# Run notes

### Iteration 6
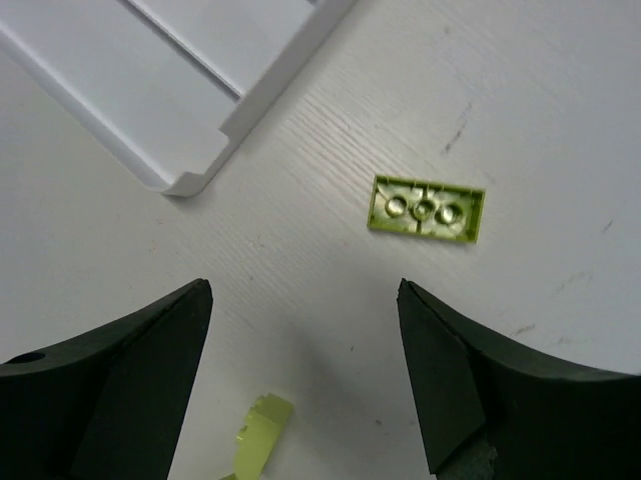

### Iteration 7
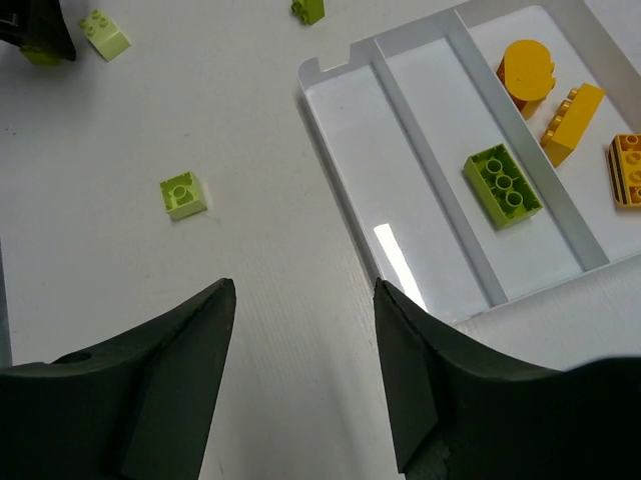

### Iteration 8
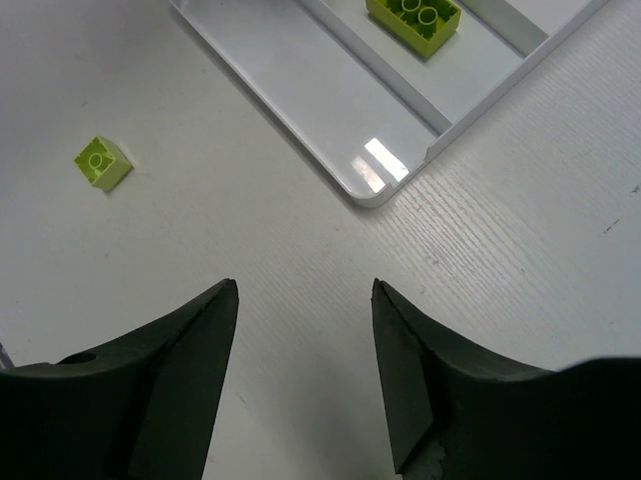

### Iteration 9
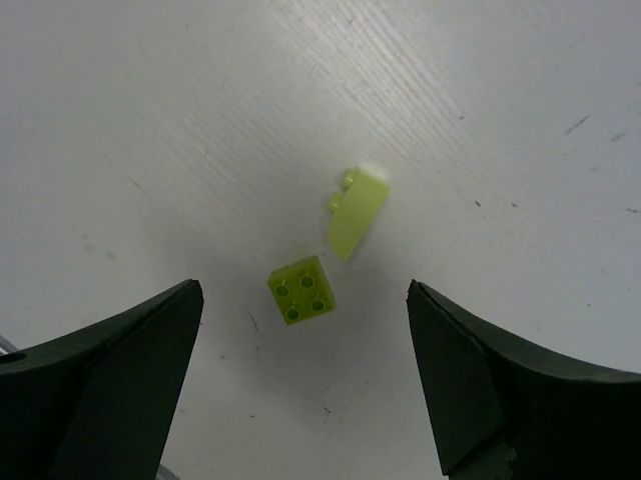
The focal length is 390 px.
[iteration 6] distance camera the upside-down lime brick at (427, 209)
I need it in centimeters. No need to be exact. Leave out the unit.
23

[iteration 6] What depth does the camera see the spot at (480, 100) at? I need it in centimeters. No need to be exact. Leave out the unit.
24

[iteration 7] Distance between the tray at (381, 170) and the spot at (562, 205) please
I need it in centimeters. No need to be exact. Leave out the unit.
15

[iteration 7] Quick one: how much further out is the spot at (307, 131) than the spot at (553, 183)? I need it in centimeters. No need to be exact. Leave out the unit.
6

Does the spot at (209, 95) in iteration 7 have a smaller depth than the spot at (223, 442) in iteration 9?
no

